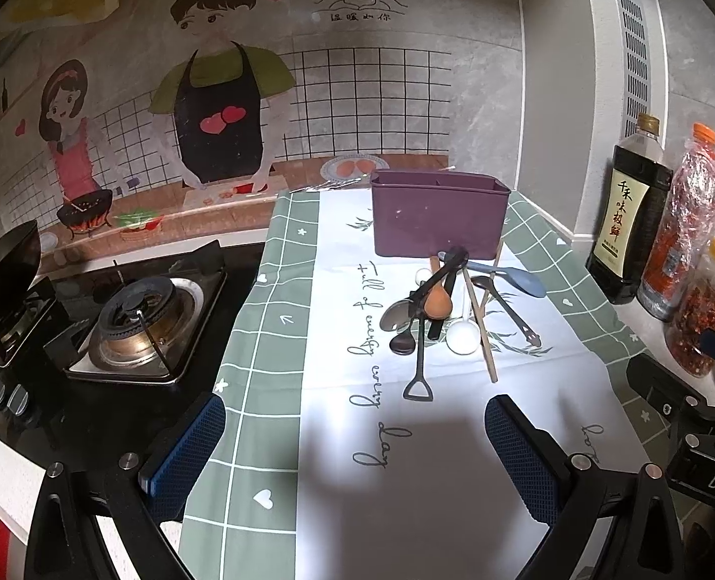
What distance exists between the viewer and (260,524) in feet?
0.497

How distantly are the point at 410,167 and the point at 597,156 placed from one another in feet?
1.041

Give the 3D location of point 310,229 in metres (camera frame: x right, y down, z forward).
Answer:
(-0.073, -0.094, 0.471)

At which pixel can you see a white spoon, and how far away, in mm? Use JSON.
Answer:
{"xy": [461, 337], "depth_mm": 283}

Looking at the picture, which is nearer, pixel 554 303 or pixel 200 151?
pixel 554 303

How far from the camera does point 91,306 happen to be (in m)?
0.363

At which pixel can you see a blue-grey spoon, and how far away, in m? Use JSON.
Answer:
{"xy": [518, 280], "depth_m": 0.367}

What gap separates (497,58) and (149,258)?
2.400 feet

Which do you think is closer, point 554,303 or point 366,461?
point 366,461

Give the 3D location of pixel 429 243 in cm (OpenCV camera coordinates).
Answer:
(9.9, -6.3, 40.8)

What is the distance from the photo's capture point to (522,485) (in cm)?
6.8

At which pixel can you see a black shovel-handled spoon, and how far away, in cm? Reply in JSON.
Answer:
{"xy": [418, 361], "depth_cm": 26.9}

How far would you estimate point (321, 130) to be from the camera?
0.459 m

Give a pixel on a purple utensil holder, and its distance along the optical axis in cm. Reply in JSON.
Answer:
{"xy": [440, 214], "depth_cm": 38.2}

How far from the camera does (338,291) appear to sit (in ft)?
1.190

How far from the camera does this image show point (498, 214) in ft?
1.222

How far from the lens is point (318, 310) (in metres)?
0.337

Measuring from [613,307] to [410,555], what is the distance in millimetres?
397

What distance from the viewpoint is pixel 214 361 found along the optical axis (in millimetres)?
273

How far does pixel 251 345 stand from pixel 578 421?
1.024 feet

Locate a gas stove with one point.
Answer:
[138,329]

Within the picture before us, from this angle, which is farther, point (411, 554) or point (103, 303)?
point (103, 303)

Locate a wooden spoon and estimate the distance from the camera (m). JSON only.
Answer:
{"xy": [438, 300], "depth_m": 0.320}
